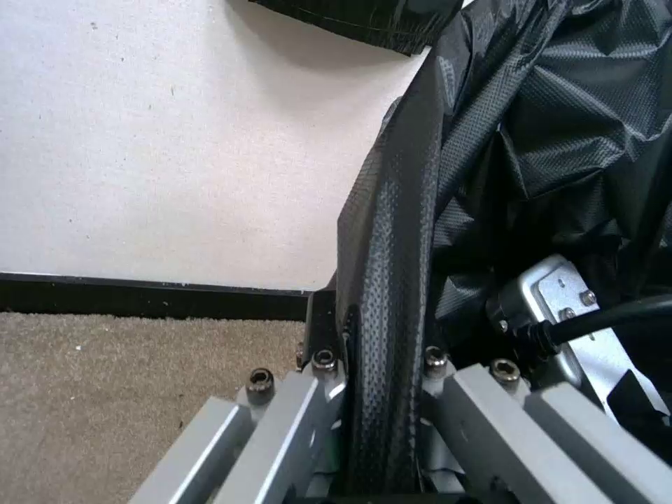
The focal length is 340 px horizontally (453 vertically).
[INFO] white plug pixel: no white plug visible
[INFO] the spot at x=230, y=163 observed depth (millimetres): 466
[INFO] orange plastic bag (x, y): not visible
[INFO] trash bag position in the image: x=560, y=118
